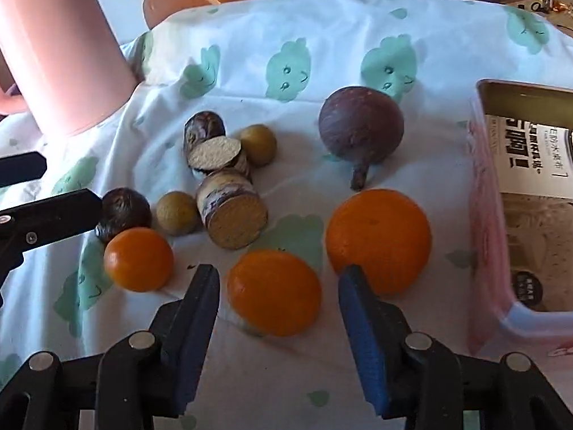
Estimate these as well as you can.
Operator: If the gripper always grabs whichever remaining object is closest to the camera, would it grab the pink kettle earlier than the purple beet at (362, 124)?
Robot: no
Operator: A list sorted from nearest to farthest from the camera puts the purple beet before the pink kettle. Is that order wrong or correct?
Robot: correct
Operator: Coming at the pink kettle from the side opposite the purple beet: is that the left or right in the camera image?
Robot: left
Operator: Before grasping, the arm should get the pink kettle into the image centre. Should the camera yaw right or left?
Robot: left
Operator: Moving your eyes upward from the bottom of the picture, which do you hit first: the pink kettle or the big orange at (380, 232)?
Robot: the big orange
